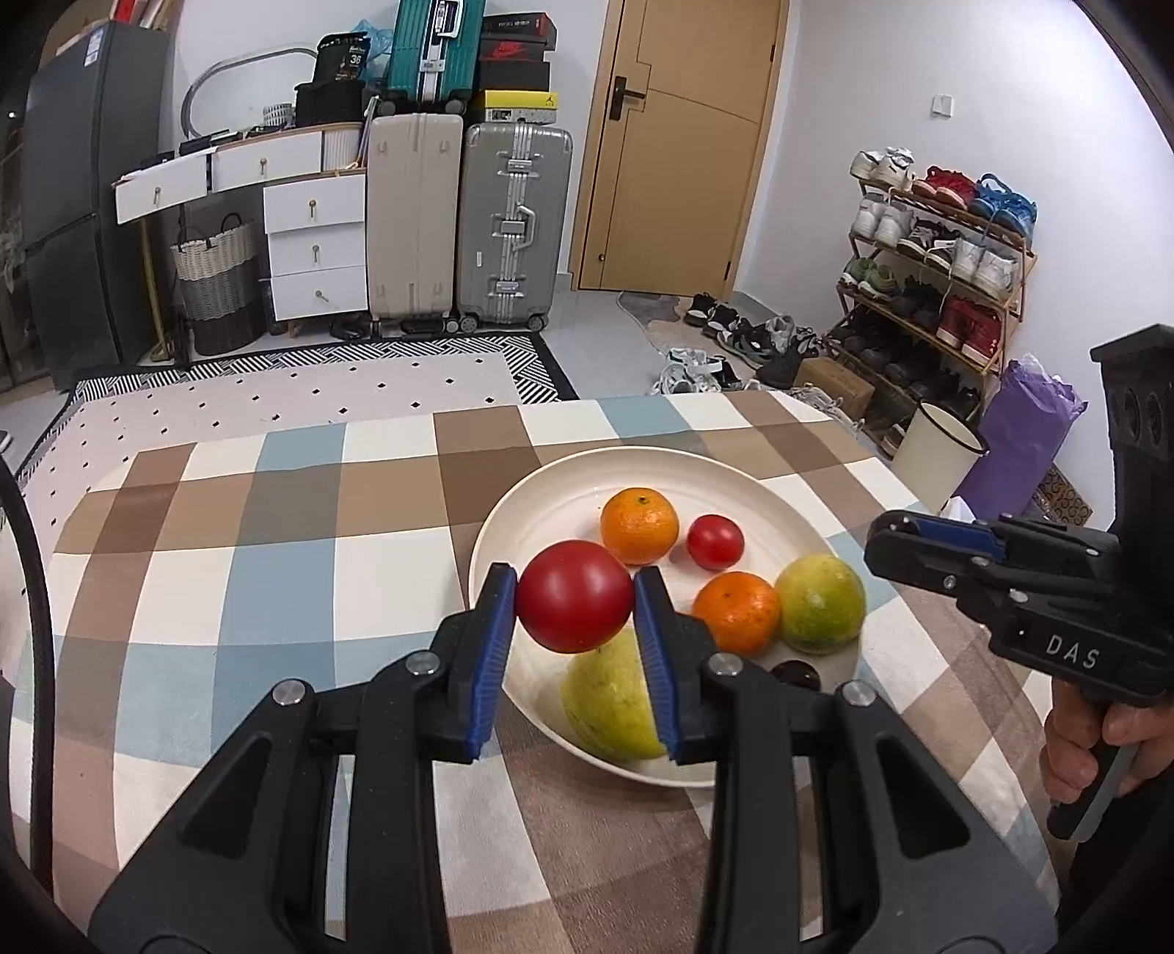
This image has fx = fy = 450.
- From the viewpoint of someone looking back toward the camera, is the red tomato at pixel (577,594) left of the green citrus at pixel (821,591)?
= no
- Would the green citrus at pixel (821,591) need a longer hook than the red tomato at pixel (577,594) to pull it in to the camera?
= yes
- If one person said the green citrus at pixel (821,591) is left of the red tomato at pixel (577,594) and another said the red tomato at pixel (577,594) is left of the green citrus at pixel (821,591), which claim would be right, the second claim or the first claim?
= the second claim
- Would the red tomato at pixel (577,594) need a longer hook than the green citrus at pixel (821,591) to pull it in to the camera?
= no
